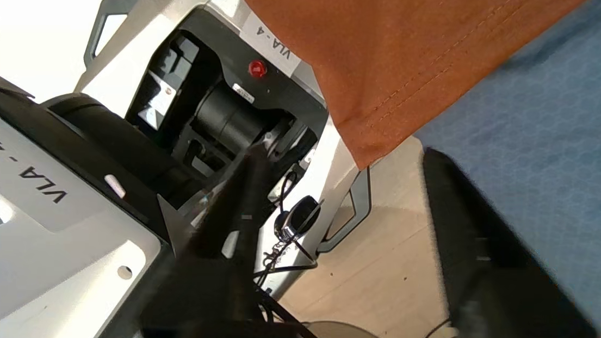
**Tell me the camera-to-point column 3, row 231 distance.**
20.5 centimetres, roughly.

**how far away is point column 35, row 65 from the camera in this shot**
106.3 centimetres or so.

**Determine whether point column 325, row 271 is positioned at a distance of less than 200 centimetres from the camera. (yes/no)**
Yes.

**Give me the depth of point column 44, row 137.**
27.2 centimetres, roughly.

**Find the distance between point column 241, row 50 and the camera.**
56.8 centimetres.

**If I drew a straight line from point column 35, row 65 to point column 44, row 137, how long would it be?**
Straight line: 103.4 centimetres.

